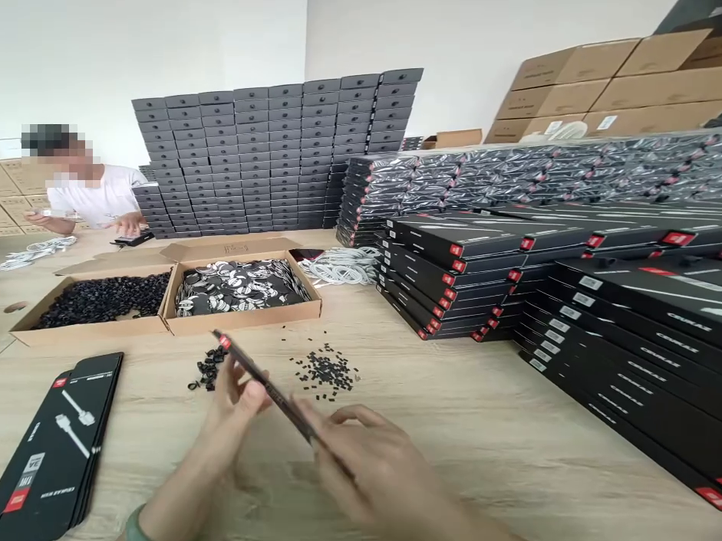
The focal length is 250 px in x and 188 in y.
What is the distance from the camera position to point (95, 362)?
293mm

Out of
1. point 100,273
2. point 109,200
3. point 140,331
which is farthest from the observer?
point 109,200

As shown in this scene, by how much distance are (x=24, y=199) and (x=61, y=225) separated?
2163 mm

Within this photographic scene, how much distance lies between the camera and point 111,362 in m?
0.301

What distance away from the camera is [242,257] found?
2.091 ft

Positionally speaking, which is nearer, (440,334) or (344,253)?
(440,334)

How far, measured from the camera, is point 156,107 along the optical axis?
1.652ft

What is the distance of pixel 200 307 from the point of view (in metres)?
0.439

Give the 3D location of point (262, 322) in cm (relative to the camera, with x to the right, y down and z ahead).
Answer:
(-18.5, 14.3, 47.6)

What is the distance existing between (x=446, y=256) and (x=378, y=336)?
221mm

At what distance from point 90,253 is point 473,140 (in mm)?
2953

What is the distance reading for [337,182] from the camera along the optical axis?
2.869ft

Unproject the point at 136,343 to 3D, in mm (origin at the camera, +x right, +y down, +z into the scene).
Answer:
(-408, 197, 353)

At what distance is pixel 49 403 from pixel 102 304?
276mm

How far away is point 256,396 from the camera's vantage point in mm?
209

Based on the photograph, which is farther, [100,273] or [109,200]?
[109,200]

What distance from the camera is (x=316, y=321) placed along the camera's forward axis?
0.520 m

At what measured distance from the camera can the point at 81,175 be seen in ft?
1.950

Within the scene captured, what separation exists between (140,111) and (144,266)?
59.0 centimetres

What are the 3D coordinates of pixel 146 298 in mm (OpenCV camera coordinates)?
(-483, 95, 448)

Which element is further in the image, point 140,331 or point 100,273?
point 100,273

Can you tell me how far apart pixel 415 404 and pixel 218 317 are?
0.354m

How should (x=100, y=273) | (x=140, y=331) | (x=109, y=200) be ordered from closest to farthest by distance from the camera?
(x=140, y=331) < (x=100, y=273) < (x=109, y=200)
